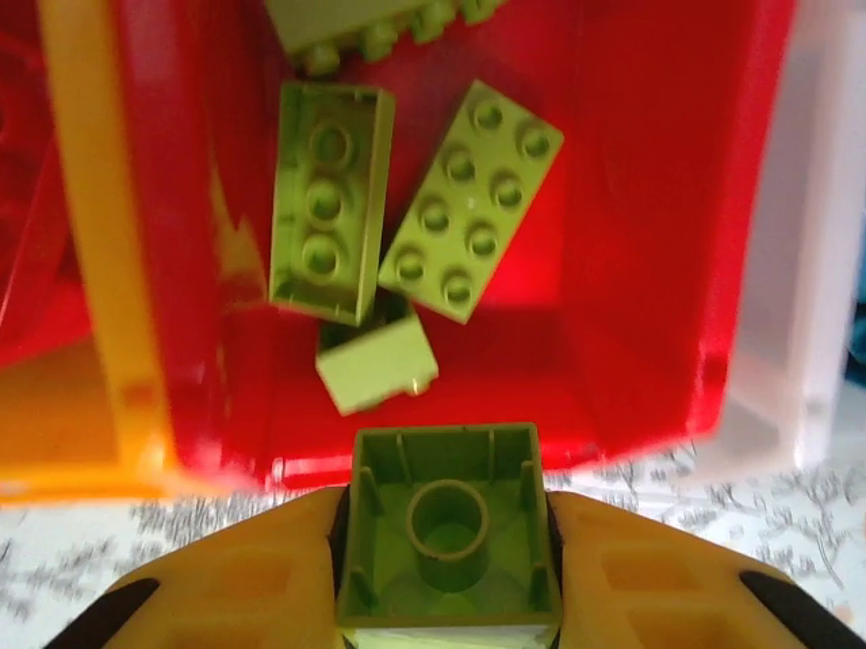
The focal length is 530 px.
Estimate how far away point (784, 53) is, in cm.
10.0
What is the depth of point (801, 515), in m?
0.245
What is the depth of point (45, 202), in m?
0.109
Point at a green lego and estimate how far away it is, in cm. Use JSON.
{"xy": [494, 158], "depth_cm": 15.2}
